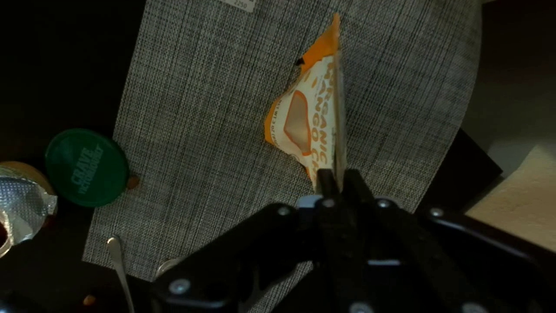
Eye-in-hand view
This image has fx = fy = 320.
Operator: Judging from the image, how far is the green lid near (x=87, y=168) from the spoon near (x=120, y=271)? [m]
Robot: Somewhere around 0.130 metres.
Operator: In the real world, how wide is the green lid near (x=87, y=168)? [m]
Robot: I'd say 0.090 metres.
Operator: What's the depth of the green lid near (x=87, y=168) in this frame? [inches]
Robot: The camera is 13.6 inches from the green lid near (x=87, y=168).
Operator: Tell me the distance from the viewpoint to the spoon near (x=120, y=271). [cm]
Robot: The spoon near (x=120, y=271) sits about 37.8 centimetres away.
